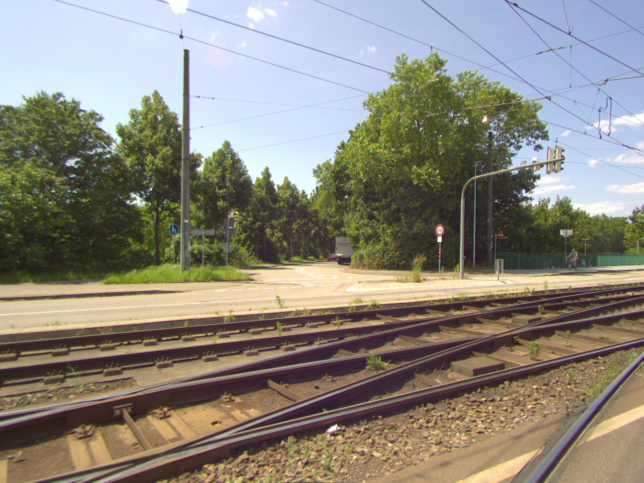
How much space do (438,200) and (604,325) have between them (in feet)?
92.8

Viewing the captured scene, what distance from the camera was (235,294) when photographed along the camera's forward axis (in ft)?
43.0

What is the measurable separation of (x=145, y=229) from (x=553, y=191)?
40.7 metres

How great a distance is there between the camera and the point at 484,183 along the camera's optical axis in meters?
37.4

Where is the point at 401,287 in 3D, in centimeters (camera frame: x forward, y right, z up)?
(1606, 321, -177)

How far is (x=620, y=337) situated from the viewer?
657cm

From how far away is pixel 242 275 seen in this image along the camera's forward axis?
2069 centimetres

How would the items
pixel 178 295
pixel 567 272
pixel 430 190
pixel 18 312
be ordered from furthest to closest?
pixel 430 190 → pixel 567 272 → pixel 178 295 → pixel 18 312

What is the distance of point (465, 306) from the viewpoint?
11121 mm

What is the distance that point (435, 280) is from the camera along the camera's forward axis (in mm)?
18559

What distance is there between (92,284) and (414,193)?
27.7m

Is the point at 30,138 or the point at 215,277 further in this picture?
the point at 30,138

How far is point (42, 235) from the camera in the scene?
2041 centimetres

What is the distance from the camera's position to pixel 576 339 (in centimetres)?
729

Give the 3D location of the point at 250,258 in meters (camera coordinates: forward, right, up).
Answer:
(45.98, -8.38, -1.88)

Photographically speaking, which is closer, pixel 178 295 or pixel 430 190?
pixel 178 295

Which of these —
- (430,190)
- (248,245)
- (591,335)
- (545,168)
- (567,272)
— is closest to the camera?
(591,335)

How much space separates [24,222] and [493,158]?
121 ft

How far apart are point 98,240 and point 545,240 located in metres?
39.2

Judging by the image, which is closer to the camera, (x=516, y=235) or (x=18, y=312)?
(x=18, y=312)

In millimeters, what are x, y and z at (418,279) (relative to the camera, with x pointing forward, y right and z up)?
(18153, 4390, -1660)

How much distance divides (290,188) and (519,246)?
33.8m

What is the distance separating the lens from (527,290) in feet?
47.6
